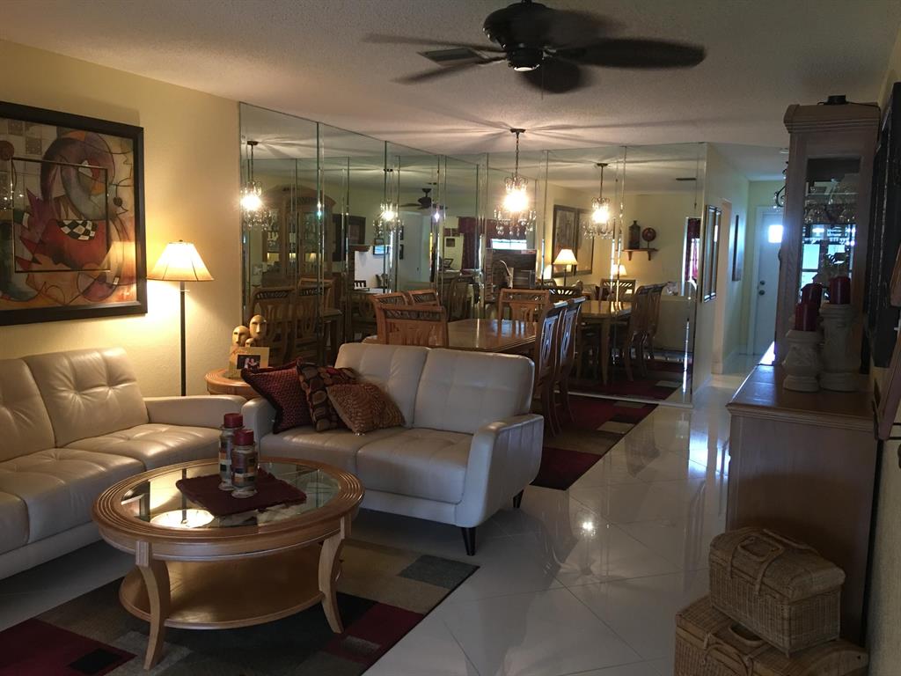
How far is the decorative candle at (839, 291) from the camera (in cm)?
305.1
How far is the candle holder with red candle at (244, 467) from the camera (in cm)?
298.2
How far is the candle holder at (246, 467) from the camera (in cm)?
298.2
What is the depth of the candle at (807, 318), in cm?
321.4
